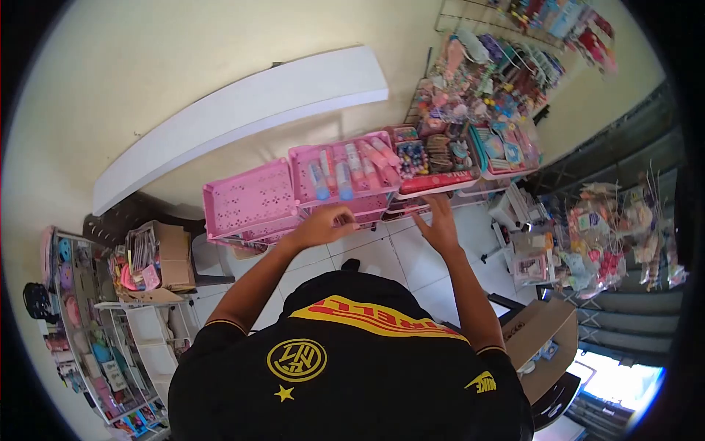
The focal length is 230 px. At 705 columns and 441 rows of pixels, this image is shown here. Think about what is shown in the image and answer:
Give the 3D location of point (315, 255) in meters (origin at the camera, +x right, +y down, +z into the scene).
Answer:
(-0.200, 0.247, 1.371)

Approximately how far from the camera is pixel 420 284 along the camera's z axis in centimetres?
135.2

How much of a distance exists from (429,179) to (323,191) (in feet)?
1.384

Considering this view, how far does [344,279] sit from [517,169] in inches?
33.81

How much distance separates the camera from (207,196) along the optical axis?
626mm

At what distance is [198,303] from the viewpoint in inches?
51.77

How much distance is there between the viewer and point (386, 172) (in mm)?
598

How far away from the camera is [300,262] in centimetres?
135.1

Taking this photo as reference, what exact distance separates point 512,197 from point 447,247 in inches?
43.25

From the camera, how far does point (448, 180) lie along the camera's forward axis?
2.611 feet

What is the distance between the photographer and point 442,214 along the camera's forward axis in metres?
0.496

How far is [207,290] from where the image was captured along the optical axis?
1392mm

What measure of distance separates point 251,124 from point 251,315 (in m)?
0.396

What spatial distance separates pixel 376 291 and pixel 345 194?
0.343 m

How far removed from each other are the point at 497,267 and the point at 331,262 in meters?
1.164

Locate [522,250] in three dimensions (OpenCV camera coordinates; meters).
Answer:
(0.819, 0.161, 0.814)

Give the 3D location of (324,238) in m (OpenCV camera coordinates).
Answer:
(-0.049, 0.048, 0.473)

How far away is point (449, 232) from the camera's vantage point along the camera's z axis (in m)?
0.487
